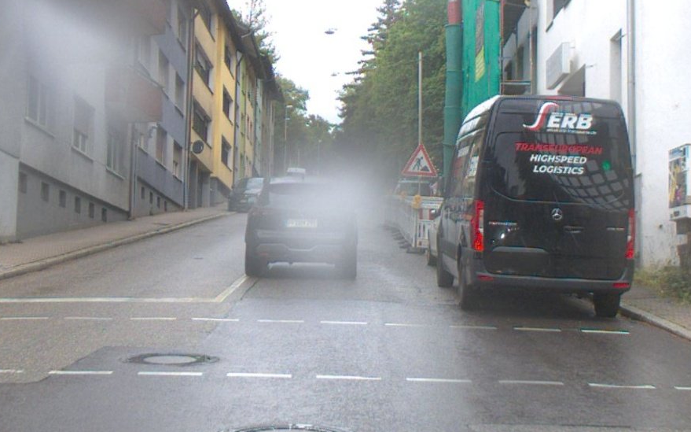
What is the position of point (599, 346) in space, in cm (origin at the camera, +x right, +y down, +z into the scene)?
(248, 121, 1262)

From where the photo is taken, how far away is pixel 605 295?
16.1 metres

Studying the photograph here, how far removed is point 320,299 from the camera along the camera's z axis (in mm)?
16653

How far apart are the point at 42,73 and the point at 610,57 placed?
14085 millimetres

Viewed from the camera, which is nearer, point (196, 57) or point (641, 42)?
point (641, 42)

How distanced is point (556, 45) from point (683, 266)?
11.7 metres

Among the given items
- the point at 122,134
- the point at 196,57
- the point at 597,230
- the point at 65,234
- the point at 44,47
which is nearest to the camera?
the point at 597,230

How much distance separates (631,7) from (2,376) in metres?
14.2

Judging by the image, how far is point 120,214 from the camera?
4073cm

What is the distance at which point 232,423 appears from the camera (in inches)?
312

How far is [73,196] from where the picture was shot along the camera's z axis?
33.5 metres

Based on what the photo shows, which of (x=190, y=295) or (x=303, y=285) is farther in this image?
(x=303, y=285)

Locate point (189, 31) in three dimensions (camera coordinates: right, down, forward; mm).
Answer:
(-7118, -8040, 57608)

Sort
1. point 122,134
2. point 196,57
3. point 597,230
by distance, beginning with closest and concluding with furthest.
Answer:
point 597,230, point 122,134, point 196,57

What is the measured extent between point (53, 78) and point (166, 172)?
20.0 meters

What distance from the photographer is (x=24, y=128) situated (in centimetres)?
2766

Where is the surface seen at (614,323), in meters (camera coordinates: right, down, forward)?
(3.13, 1.18, 15.01)

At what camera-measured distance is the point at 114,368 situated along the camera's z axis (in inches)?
399

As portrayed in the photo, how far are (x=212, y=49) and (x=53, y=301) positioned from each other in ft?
168

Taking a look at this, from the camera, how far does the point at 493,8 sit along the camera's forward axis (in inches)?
1291

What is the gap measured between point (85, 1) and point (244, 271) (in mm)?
11865

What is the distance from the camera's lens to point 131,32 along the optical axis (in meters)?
41.0

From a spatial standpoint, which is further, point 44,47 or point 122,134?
point 122,134
